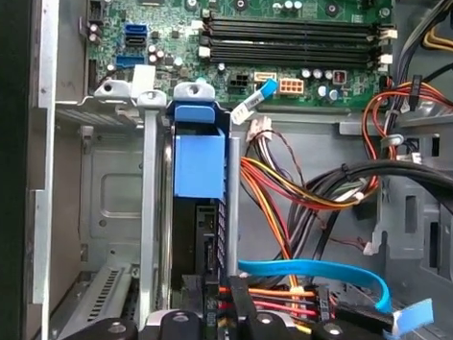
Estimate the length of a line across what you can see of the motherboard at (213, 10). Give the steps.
True size ≈ 24.6 cm
Opposite edges: (88, 10), (392, 10)
Size in the image = 392 - 88 = 304 px
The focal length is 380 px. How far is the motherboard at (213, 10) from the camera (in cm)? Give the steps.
Distance = focal length × true size / size in the image = 380 × 24.6 / 304 = 30.8 cm
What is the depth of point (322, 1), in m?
0.309
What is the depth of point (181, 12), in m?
0.304
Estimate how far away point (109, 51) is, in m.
0.300
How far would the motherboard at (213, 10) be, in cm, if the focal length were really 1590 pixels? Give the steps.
Distance = focal length × true size / size in the image = 1590 × 24.6 / 304 = 128.7 cm
